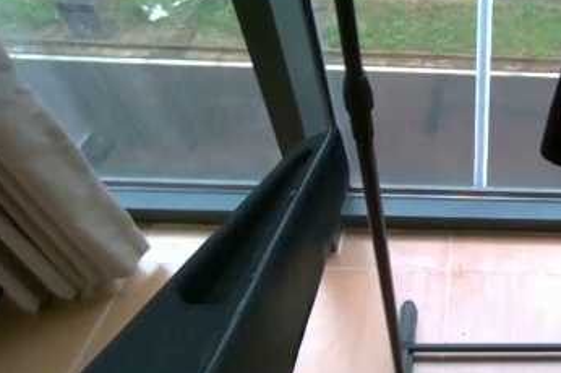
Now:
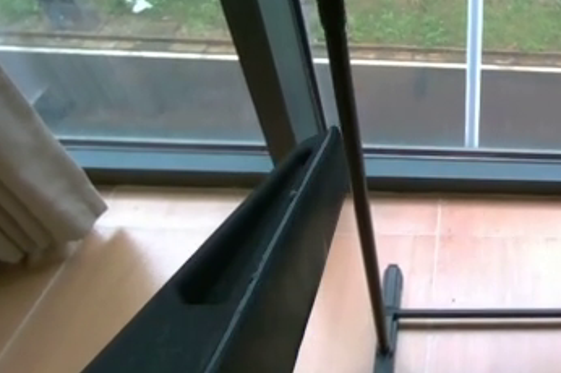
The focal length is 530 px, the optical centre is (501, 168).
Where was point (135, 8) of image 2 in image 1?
[152, 17]
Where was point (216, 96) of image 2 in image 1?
[231, 102]
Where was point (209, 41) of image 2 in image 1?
[224, 48]
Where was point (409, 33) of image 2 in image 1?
[419, 38]
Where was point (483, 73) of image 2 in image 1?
[493, 80]
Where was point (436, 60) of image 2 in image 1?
[447, 67]
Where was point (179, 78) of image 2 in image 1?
[193, 84]
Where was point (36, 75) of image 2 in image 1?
[56, 82]
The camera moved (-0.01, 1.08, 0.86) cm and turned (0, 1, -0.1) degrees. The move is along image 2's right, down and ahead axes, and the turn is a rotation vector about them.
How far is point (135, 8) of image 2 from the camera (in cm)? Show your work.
In image 1: (152, 17)
Lens distortion: small
With the camera's turn undone = (152, 17) rotated by (0, -1, 0.1) degrees = (139, 15)
Disparity in y = 15 - 8 = 7 px, too small to triangulate
Depth by eye: about 114.9 cm
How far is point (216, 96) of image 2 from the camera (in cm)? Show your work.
In image 1: (231, 102)
Lens distortion: small
With the camera's turn undone = (231, 102) rotated by (0, -1, 0.1) degrees = (219, 101)
Disparity in y = 101 - 96 = 5 px, too small to triangulate
Depth by eye: about 132.5 cm
